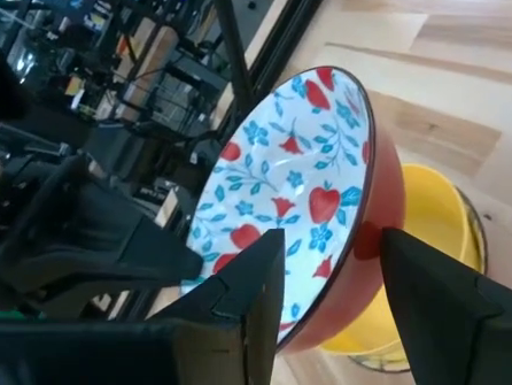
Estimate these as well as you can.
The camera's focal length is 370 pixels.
For the flowered bowl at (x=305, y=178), what's the left/right correction for the gripper?
left: 0.9 centimetres
How far in front of the end effector tip, along its axis, is the flowered bowl?
7.0 centimetres
